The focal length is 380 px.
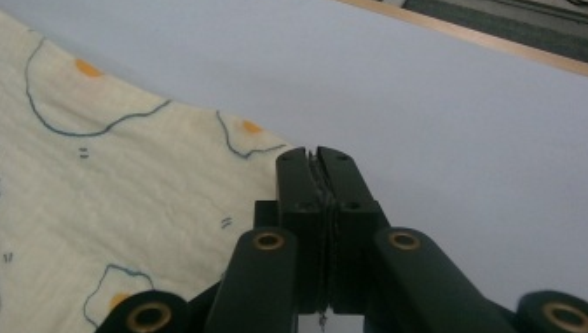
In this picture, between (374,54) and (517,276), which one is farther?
(374,54)

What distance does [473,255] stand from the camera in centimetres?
15.8

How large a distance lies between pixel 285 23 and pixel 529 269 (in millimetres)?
184

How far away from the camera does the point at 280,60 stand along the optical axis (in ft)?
0.717

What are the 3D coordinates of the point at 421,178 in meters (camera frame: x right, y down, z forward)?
(0.059, 0.006, 0.178)

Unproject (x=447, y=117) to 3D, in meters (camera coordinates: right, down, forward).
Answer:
(0.079, -0.025, 0.198)

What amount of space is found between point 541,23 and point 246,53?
1458 mm

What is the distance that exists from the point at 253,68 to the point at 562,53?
4.522 feet

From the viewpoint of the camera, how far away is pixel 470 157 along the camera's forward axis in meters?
0.185

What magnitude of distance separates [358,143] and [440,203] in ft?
0.151

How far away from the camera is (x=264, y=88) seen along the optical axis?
0.677 ft

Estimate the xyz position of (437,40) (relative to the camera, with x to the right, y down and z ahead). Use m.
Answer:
(0.086, -0.076, 0.230)

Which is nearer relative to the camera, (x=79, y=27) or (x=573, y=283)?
(x=573, y=283)

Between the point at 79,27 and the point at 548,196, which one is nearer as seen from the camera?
the point at 548,196

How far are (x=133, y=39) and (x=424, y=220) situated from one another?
0.195 metres

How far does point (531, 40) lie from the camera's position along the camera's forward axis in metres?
1.257

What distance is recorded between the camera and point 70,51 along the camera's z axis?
220mm

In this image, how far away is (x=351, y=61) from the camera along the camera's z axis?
0.719 feet

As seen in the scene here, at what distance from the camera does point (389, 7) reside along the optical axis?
0.254 m

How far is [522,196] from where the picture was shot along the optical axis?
0.174 metres

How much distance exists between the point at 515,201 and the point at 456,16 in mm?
1346
